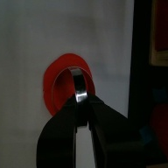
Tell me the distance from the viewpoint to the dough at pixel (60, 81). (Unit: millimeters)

224 mm.

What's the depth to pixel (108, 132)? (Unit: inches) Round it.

3 in.

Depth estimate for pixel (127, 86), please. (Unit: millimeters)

248 mm.

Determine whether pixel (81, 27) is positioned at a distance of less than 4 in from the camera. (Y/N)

N.

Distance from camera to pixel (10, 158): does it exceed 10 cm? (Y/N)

Y.

